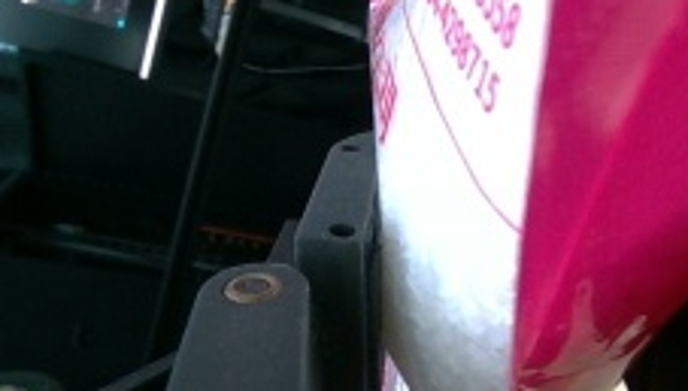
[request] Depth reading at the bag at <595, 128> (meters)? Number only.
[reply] 0.05
